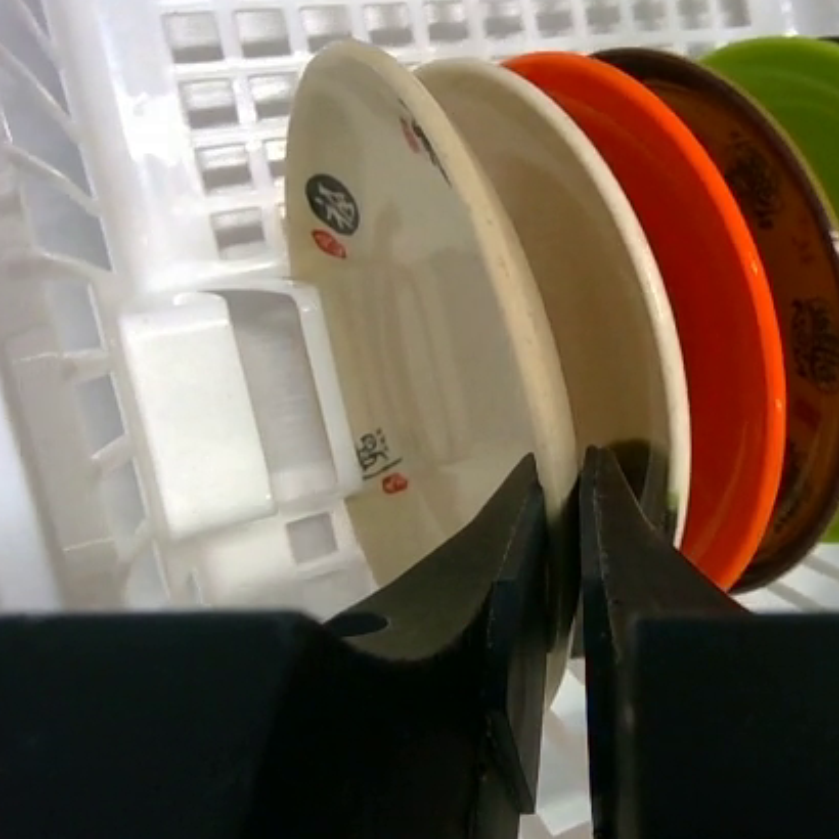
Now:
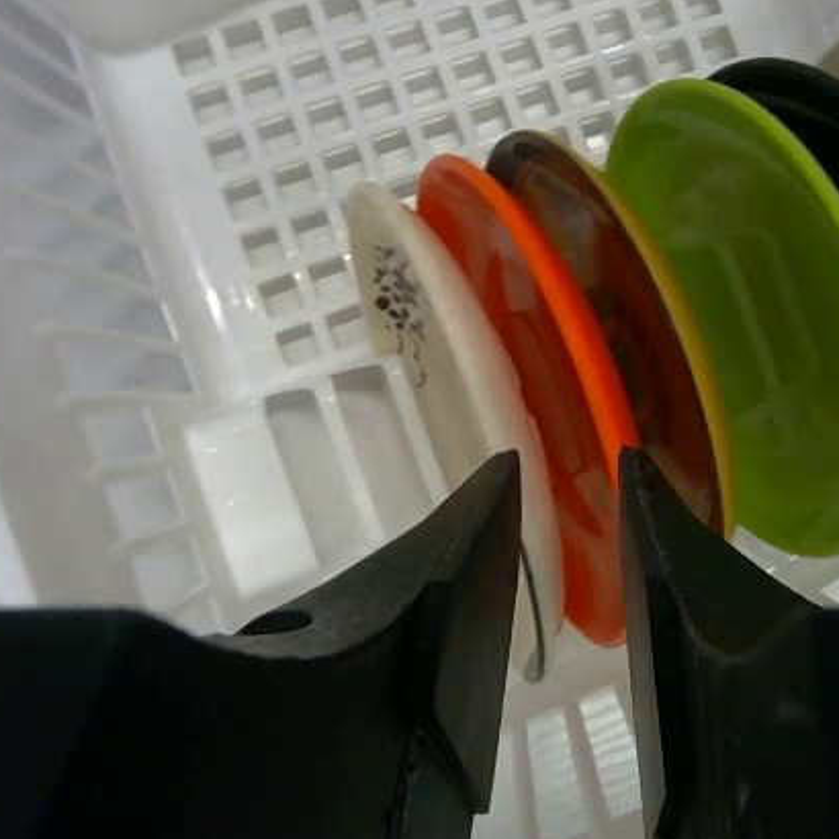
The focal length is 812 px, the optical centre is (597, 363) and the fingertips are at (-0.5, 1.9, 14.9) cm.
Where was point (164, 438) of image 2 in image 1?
[106, 329]
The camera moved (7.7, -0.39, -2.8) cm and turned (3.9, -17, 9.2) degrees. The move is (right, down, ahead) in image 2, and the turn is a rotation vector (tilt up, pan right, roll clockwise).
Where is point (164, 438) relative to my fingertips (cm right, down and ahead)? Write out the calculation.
Same point in image 1: (106, 329)
Lens distortion: small
Without the rotation = (106, 329) rotated by (-3.9, 17, -9.2) degrees = (396, 437)
Shift in x = 396 - 164 = 232 px
Pixels from centre = 396 - 597 = -201 px
Depth = (focal length · move right - pixels from centre · move ahead) / shift = (812 · 7.7 - (-201) · (-2.8)) / 232 = (6252.4 - 562.8) / 232 = 5689.6 / 232 = 24.5 cm
Right of the camera = (x - centre x) · depth / focal length = (164 - 597) · 24.5 / 812 = -13.1 cm
Down from the camera = (y - centre y) · depth / focal length = (438 - 363) · 24.5 / 812 = 2.3 cm
From the fingertips = (right, down, depth) - fingertips = (-13.1, 2.3, 24.5) - (-0.5, 1.9, 14.9) = (-12.6, 0.4, 9.6) cm
Between the fingers? no
